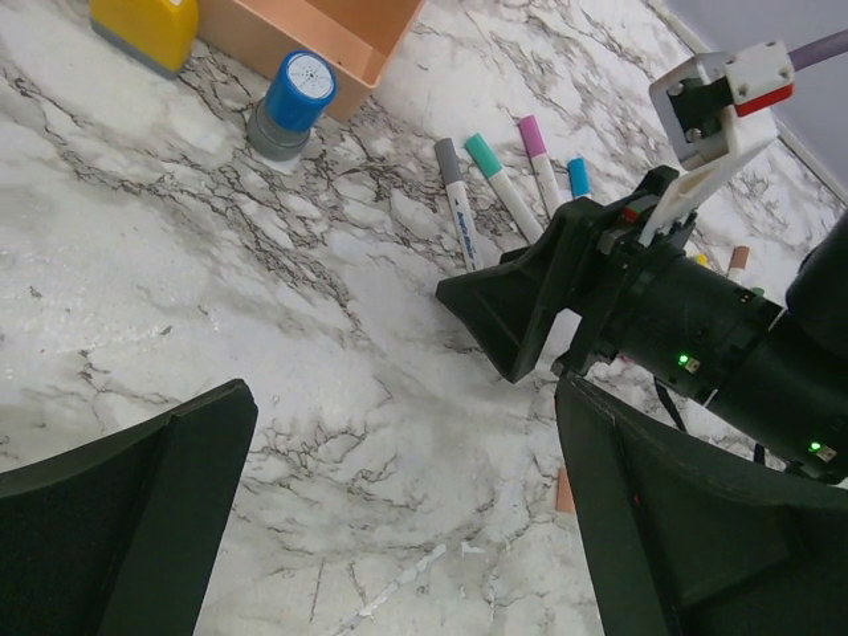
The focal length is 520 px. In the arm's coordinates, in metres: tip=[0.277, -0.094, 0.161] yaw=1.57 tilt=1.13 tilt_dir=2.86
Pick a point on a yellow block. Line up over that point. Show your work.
Yellow block: at (146, 27)
Where the gripper would land: (270, 404)
Error right in the picture ≈ -0.075 m
Error up in the picture ≈ 0.172 m
Picture right, in the arm's axes = (cos(yaw), sin(yaw)) = (cos(1.57), sin(1.57)) = (0.001, 1.000)
Picture up, in the arm's axes = (-sin(yaw), cos(yaw)) = (-1.000, 0.001)
Move = error right * picture right + error up * picture up = -0.075 * (0.001, 1.000) + 0.172 * (-1.000, 0.001) = (-0.172, -0.075) m
Target = tip + move = (0.277, -0.094) + (-0.172, -0.075) = (0.105, -0.169) m
Length of the move = sqrt((-0.172)^2 + (-0.075)^2) = 0.188 m
Lined up before moving (within 0.02 m)? 0.188 >= 0.02, so no
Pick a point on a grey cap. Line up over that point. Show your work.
Grey cap: at (448, 162)
Where the gripper would land: (270, 404)
Error right in the picture ≈ 0.107 m
Error up in the picture ≈ 0.162 m
Picture right, in the arm's axes = (cos(yaw), sin(yaw)) = (cos(1.57), sin(1.57)) = (0.001, 1.000)
Picture up, in the arm's axes = (-sin(yaw), cos(yaw)) = (-1.000, 0.001)
Move = error right * picture right + error up * picture up = 0.107 * (0.001, 1.000) + 0.162 * (-1.000, 0.001) = (-0.162, 0.107) m
Target = tip + move = (0.277, -0.094) + (-0.162, 0.107) = (0.115, 0.013) m
Length of the move = sqrt((-0.162)^2 + 0.107^2) = 0.194 m
Lined up before moving (within 0.02 m)? 0.194 >= 0.02, so no
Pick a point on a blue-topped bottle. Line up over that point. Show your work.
Blue-topped bottle: at (294, 100)
Where the gripper would land: (270, 404)
Error right in the picture ≈ -0.012 m (as if seen from straight overhead; perspective puts the point's pixel right of the landing spot)
Error up in the picture ≈ 0.140 m
Picture right, in the arm's axes = (cos(yaw), sin(yaw)) = (cos(1.57), sin(1.57)) = (0.001, 1.000)
Picture up, in the arm's axes = (-sin(yaw), cos(yaw)) = (-1.000, 0.001)
Move = error right * picture right + error up * picture up = -0.012 * (0.001, 1.000) + 0.140 * (-1.000, 0.001) = (-0.140, -0.012) m
Target = tip + move = (0.277, -0.094) + (-0.140, -0.012) = (0.137, -0.106) m
Length of the move = sqrt((-0.140)^2 + (-0.012)^2) = 0.141 m
Lined up before moving (within 0.02 m)? 0.141 >= 0.02, so no
